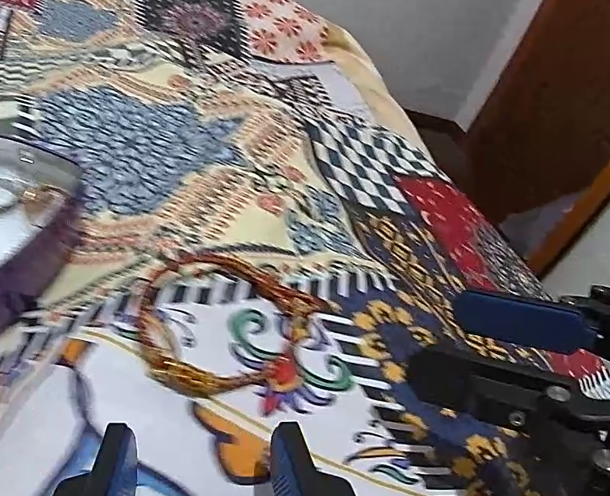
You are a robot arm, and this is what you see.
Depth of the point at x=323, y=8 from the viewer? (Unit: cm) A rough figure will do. around 155 centimetres
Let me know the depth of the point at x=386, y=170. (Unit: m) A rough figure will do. around 0.37 metres
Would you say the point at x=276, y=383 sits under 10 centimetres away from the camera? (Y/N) N
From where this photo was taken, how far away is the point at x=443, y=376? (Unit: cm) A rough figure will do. around 14 centimetres
